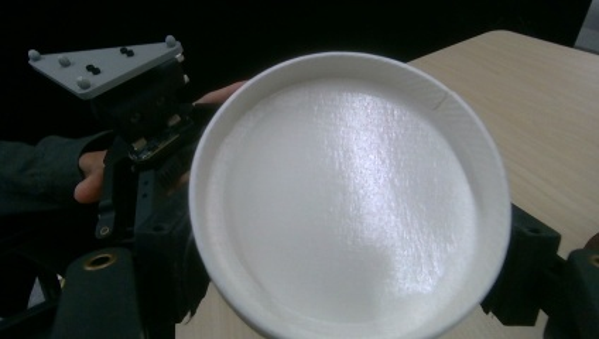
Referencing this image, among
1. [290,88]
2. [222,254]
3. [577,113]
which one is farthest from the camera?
[577,113]

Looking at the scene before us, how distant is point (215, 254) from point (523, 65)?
511 millimetres

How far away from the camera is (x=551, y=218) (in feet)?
0.84

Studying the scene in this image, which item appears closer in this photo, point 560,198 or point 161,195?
point 161,195

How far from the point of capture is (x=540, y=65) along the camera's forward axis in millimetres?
414

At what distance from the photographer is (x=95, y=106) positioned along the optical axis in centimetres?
18.3

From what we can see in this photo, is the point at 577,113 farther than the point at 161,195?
Yes

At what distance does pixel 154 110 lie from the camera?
0.662 feet

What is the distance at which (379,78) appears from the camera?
89 mm

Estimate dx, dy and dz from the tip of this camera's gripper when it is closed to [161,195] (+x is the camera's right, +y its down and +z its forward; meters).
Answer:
(-0.093, 0.010, 0.076)

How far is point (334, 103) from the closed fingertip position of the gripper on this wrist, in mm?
34

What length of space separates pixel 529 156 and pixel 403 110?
0.30m

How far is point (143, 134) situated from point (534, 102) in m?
0.42

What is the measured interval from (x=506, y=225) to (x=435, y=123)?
3.2 centimetres

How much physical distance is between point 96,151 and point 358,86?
0.27 m

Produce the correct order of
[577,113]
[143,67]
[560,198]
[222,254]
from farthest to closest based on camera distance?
[577,113], [560,198], [143,67], [222,254]

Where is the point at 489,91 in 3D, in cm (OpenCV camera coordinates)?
(25.0, -10.3, 40.0)

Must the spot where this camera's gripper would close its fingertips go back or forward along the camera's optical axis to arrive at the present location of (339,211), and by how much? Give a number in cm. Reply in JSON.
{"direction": "back", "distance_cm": 3.2}

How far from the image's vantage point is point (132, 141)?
199mm

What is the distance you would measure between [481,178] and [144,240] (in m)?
0.08

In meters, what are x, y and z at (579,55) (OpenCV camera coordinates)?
(0.376, -0.152, 0.410)

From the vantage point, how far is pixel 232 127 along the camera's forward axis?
8.2 cm

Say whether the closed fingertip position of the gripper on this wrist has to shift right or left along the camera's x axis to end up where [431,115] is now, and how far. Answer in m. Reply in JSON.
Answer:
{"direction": "right", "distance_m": 0.028}

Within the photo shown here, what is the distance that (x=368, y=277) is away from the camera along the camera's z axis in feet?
0.24

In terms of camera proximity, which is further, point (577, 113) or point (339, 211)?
point (577, 113)

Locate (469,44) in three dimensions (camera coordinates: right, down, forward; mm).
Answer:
(280, -205, 500)

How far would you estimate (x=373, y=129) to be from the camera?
8.8 centimetres
